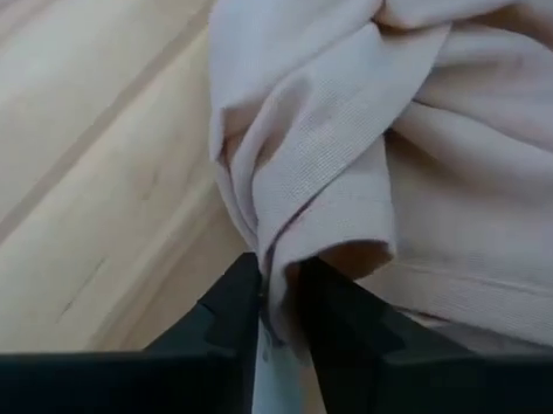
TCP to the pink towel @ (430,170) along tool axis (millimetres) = 34
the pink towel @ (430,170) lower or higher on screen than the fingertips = higher
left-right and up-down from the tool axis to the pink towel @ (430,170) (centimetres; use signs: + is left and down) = [-6, -2]
